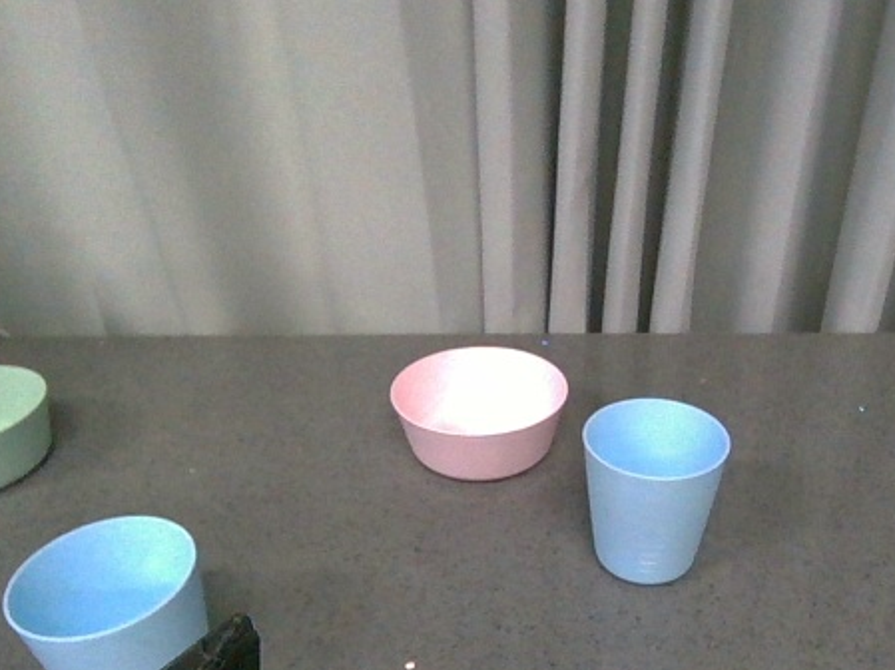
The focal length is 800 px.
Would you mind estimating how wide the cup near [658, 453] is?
2.6 inches
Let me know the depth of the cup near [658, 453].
18.0 inches
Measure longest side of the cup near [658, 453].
4.0 inches
